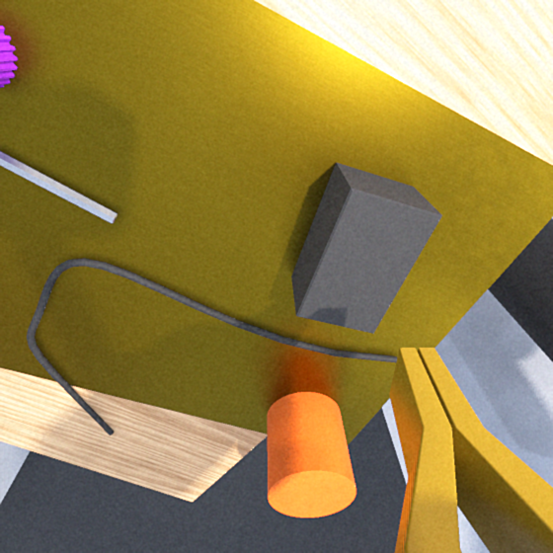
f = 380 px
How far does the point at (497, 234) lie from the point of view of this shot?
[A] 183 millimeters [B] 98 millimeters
[A]
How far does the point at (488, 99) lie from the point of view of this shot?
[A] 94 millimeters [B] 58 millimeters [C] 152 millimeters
[C]
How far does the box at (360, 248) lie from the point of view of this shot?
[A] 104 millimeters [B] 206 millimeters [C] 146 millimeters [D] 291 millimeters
[C]
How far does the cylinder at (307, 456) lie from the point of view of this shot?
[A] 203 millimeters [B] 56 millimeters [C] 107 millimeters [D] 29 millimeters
[A]
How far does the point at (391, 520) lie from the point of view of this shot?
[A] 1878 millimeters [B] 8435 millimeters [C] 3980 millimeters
[A]
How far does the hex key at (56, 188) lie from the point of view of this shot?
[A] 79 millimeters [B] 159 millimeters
[B]
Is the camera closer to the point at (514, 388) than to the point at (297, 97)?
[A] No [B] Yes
[A]
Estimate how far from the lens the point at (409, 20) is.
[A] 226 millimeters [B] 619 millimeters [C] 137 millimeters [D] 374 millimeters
[C]
